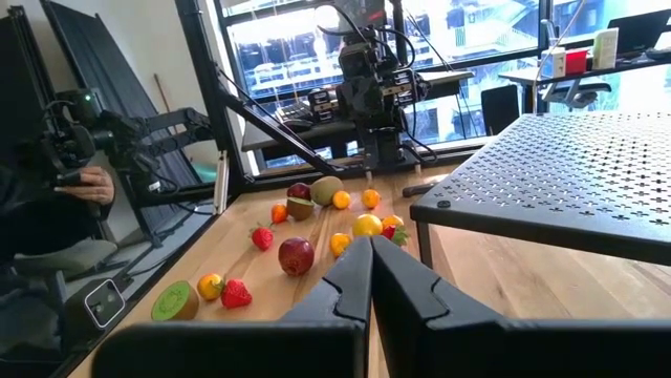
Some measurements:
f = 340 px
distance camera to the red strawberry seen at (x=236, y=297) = 39.4 centimetres
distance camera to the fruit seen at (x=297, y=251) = 42.8 centimetres
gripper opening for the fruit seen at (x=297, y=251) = 4.5 centimetres
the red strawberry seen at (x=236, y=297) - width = 3.2 centimetres
